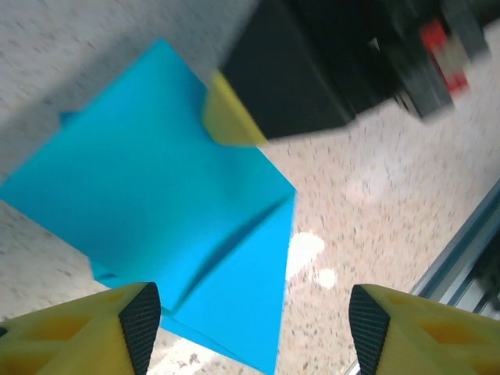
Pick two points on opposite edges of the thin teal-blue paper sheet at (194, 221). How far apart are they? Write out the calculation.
Real size ≈ 14.9 cm
Edges: (75, 113), (282, 302)
Size in pixels = √((282 − 75)² + (302 − 113)²) = 280 px
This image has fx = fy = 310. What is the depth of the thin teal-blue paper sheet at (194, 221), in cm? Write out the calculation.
Distance from the camera = focal length × real size / size in pixels = 310 × 14.9 / 280 = 16.5 cm
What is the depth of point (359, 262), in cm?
25.1
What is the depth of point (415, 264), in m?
0.273
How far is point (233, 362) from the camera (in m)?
0.205
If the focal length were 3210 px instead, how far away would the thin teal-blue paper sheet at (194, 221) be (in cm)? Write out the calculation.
Distance from the camera = focal length × real size / size in pixels = 3210 × 14.9 / 280 = 170.8 cm
